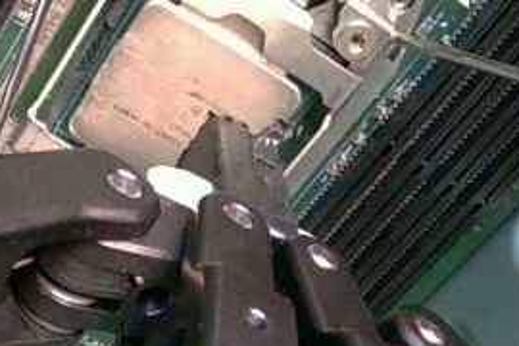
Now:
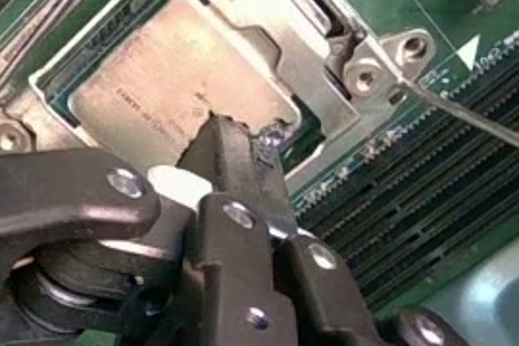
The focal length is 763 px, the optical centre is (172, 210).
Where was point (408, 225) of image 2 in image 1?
[439, 178]
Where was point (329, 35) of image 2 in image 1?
[310, 6]
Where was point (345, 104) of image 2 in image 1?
[342, 71]
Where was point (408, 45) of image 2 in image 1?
out of view
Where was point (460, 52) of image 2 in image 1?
out of view
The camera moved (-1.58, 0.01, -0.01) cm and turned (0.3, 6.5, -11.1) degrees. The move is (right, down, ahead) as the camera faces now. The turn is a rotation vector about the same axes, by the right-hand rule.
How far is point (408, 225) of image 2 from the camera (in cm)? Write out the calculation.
In image 1: (439, 178)
Lens distortion: small
Without the rotation = (439, 178) rotated by (-0.3, -6.5, 11.1) degrees = (346, 225)
Shift in x = 346 - 408 = -62 px
Pixels from centre = 346 - 172 = 174 px
Depth = (focal length * move right - pixels from centre * move ahead) / shift = (763 * (-1.58) - 174 * (-0.01)) / (-62) = (-1205.54 - (-1.74)) / (-62) = -1203.8 / (-62) = 19.4 cm
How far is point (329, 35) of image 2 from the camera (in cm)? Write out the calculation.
In image 1: (310, 6)
Lens distortion: small
Without the rotation = (310, 6) rotated by (-0.3, -6.5, 11.1) degrees = (258, 35)
Shift in x = 258 - 329 = -71 px
Pixels from centre = 258 - 172 = 86 px
Depth = (focal length * move right - pixels from centre * move ahead) / shift = (763 * (-1.58) - 86 * (-0.01)) / (-71) = (-1205.54 - (-0.86)) / (-71) = -1204.68 / (-71) = 17.0 cm
